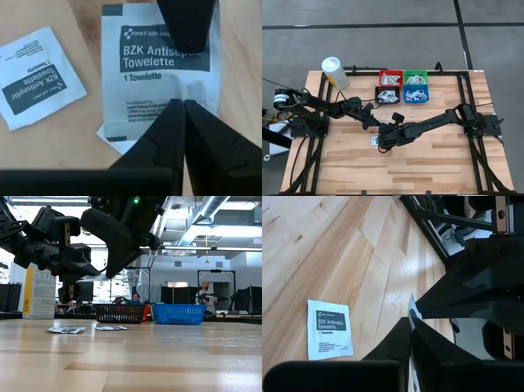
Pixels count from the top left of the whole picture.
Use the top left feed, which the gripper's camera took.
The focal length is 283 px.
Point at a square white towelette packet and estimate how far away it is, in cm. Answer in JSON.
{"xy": [138, 70], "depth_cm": 11.2}
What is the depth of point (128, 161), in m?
0.061
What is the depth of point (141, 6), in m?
0.115
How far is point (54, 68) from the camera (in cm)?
19.6
